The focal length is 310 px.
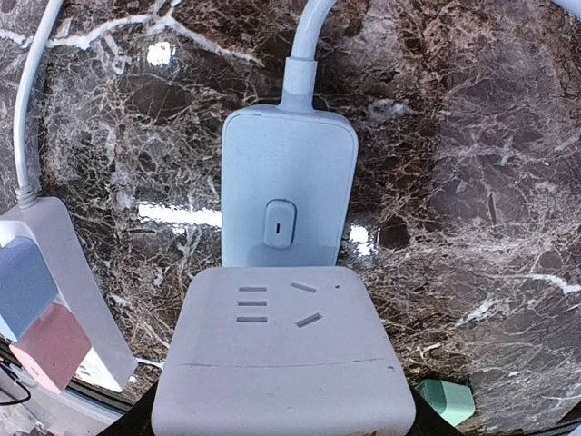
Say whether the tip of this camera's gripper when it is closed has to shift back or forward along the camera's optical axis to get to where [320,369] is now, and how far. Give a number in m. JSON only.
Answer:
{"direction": "back", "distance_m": 0.029}

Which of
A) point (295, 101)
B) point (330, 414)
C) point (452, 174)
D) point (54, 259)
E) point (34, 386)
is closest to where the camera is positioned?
point (330, 414)

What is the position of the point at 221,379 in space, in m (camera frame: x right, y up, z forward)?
(-0.013, -0.035, 0.061)

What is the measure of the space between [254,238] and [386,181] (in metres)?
0.058

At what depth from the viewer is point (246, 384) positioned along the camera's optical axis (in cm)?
6.1

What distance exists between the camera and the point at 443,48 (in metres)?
0.094

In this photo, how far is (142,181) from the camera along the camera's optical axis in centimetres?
14.0

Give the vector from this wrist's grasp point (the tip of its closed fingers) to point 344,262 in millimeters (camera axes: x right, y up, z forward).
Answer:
(29, 31, 51)

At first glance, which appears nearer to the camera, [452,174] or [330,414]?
[330,414]

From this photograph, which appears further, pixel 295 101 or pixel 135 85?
pixel 135 85

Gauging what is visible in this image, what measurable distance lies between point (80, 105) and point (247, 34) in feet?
0.299

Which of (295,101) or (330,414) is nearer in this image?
(330,414)

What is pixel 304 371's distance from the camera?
65 millimetres

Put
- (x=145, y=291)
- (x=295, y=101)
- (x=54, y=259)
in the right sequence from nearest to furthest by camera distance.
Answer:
1. (x=295, y=101)
2. (x=54, y=259)
3. (x=145, y=291)

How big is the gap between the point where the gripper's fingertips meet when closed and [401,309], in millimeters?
88

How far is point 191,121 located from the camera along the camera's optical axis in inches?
4.84

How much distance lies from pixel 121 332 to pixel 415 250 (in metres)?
0.211

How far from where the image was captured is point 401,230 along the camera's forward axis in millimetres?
132

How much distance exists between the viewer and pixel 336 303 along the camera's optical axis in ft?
0.282

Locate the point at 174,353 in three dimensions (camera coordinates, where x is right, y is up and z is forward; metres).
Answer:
(-0.026, -0.033, 0.068)

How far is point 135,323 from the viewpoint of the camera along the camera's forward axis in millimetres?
196

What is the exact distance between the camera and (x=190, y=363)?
0.211 ft

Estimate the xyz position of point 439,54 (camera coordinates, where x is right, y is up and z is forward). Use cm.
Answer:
(5.9, 6.1, 9.5)

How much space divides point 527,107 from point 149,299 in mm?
226

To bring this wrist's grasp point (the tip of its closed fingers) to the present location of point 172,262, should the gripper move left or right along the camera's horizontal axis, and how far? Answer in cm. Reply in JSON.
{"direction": "left", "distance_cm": 6.0}

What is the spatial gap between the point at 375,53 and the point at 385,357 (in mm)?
100

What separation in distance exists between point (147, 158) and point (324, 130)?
0.286ft
